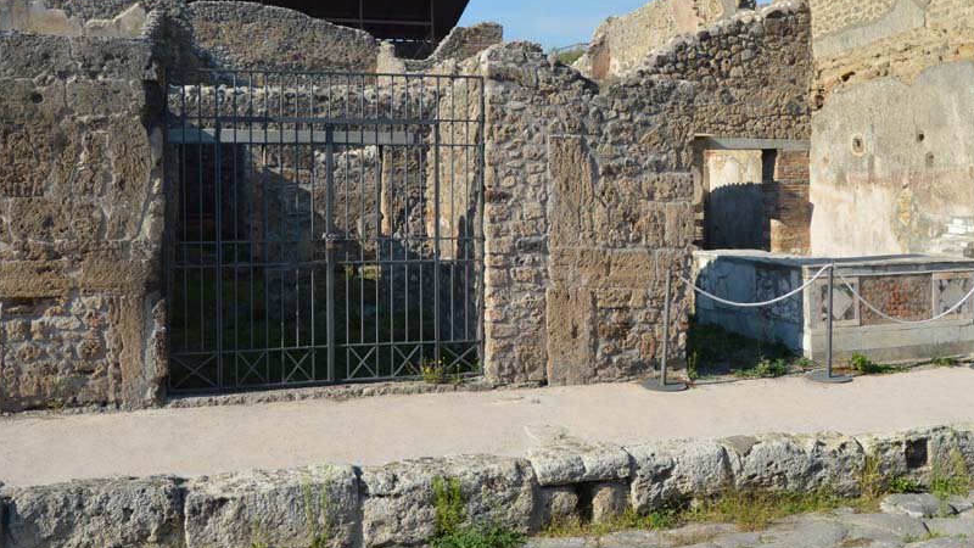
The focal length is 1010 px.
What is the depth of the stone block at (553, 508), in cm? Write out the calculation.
Opposite edges: (535, 508), (578, 508)
True span: about 22.4 cm
Apparent span = 578 - 535 = 43 px
Distance from the camera = focal length * true span / apparent span = 1010 * 22.4 / 43 = 526.1 cm
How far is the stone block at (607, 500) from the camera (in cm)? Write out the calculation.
Opposite edges: (589, 503), (629, 503)
True span: about 21.6 cm
Apparent span = 629 - 589 = 40 px
Distance from the camera = focal length * true span / apparent span = 1010 * 21.6 / 40 = 545.4 cm
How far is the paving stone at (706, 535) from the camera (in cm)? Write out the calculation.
Opposite edges: (671, 538), (736, 528)
True span: about 34.0 cm
Apparent span = sqrt((736 - 671)^2 + (538 - 528)^2) = 66 px
Distance from the camera = focal length * true span / apparent span = 1010 * 34.0 / 66 = 520.3 cm
